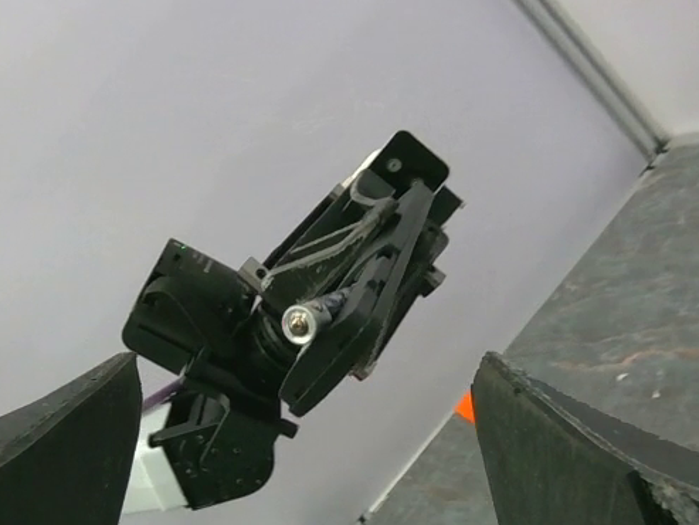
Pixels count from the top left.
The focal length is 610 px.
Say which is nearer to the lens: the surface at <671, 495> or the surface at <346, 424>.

surface at <671, 495>

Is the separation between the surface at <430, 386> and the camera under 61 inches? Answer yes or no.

yes

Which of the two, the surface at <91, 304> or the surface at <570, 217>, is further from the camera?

surface at <570, 217>

